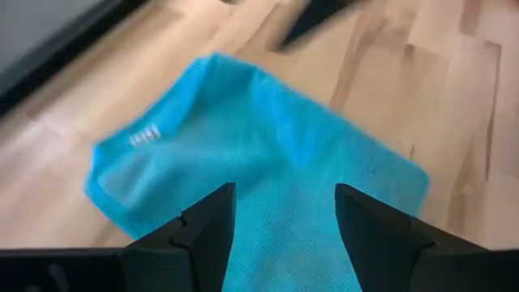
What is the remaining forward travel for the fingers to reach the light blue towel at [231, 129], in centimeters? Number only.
10.4
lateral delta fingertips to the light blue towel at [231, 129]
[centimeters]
3.4 to the left
